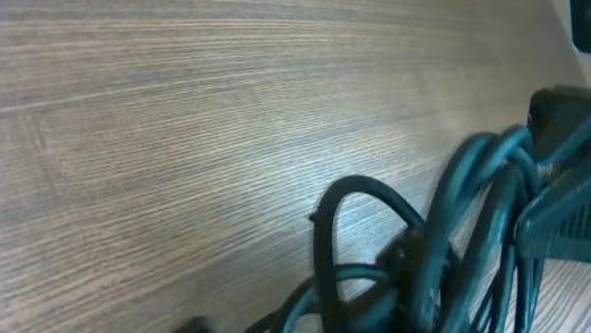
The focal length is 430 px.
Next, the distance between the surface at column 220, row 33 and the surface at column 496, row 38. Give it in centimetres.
43.8cm
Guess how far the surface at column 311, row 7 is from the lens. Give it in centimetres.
36.9cm
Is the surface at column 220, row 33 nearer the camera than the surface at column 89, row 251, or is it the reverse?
The surface at column 89, row 251
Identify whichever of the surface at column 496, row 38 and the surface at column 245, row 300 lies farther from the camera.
The surface at column 496, row 38
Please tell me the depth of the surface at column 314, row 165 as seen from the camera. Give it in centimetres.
31.3cm
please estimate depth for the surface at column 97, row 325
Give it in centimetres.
20.4cm
